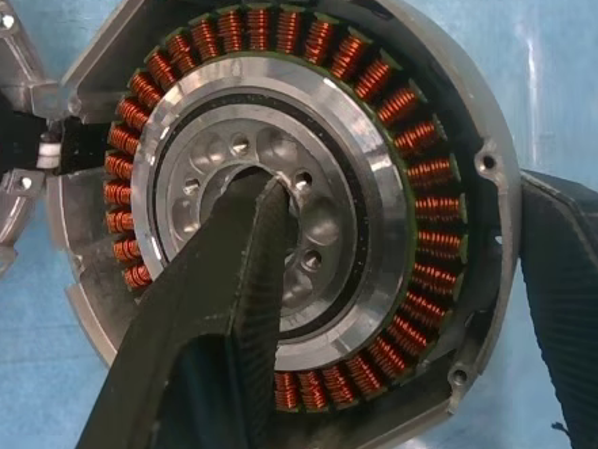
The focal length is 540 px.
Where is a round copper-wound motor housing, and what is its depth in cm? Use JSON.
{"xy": [265, 59], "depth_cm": 10.0}
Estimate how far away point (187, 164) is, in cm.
10.6
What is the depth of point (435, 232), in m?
0.095
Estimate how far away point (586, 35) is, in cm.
12.8
